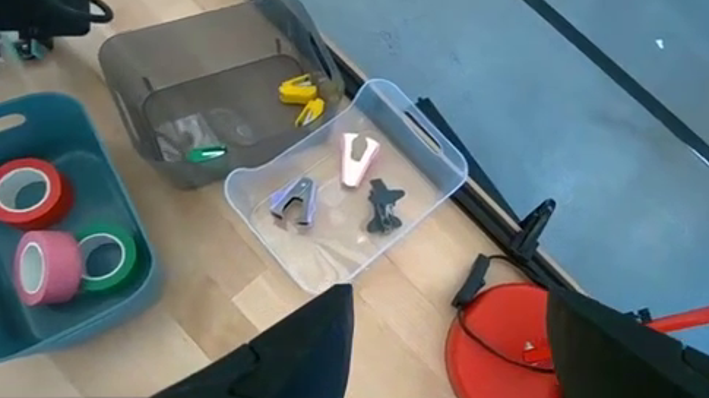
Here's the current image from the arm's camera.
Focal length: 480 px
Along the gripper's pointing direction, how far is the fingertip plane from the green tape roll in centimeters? 29.7
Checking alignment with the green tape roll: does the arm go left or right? left
